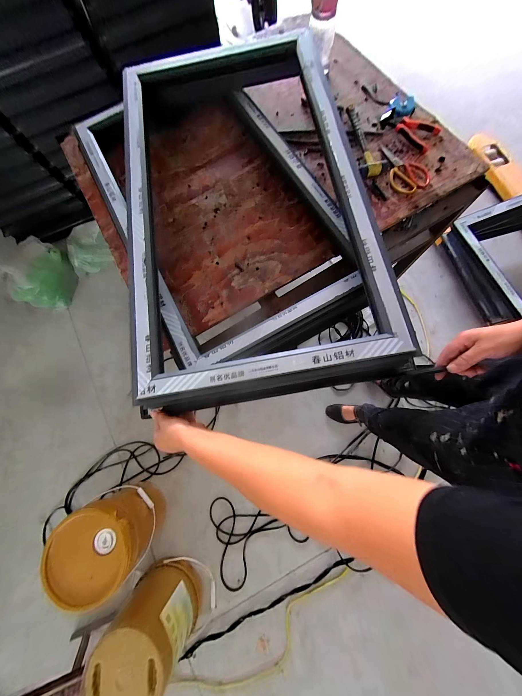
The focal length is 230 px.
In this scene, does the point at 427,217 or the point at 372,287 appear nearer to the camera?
the point at 372,287

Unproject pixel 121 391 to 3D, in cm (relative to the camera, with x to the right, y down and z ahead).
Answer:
(-82.0, 25.6, 134.5)

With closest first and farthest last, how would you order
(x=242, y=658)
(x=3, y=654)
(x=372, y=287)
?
(x=372, y=287) → (x=242, y=658) → (x=3, y=654)

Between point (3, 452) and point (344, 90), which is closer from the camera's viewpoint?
point (344, 90)

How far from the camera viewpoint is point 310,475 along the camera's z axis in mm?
266

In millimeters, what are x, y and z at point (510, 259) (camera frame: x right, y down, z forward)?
(1456, -519, 1339)

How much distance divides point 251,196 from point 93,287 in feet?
4.554

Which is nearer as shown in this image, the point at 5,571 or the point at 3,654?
the point at 3,654

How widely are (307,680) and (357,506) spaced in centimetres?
156.6

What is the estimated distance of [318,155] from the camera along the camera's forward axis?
69.0 cm

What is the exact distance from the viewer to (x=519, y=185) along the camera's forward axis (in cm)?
144.7

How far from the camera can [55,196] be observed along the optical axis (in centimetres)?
135.0

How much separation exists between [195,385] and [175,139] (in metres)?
0.861

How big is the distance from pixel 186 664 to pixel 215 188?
6.202 ft

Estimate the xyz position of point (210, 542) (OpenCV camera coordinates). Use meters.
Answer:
(-0.242, 0.937, 1.103)

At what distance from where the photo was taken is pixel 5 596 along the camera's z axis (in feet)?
4.091

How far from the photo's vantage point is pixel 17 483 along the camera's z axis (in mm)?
1252

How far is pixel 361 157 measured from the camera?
2.199 feet

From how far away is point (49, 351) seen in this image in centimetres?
144.7

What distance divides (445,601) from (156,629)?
3.818 feet

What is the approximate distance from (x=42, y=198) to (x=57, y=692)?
2.243 m

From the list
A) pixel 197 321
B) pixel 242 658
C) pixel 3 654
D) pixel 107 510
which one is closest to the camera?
pixel 197 321

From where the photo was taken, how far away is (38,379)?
4.637 feet
